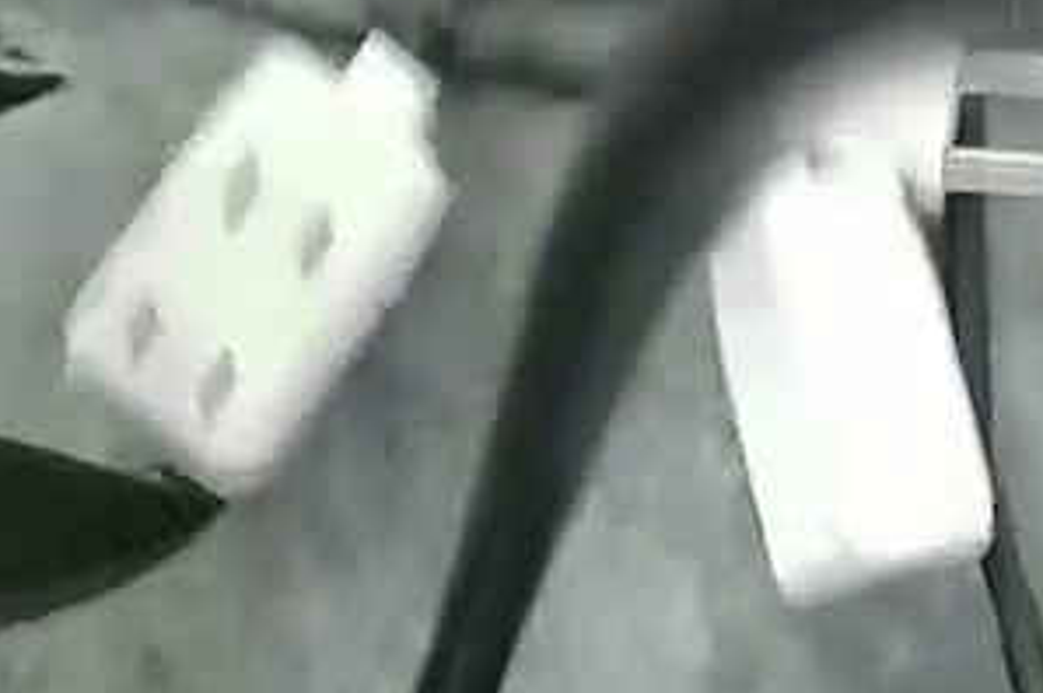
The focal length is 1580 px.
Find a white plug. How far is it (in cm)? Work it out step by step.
Pixel: (281, 232)
Edge pixels: (147, 425), (408, 52)
Apparent span = √((408 − 147)² + (425 − 52)²) = 455 px
Physical span ≈ 6.7 cm
Depth = focal length × physical span / apparent span = 1580 × 6.7 / 455 = 23.3 cm
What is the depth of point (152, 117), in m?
0.238
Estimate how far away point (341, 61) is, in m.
0.235
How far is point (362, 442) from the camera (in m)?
0.233
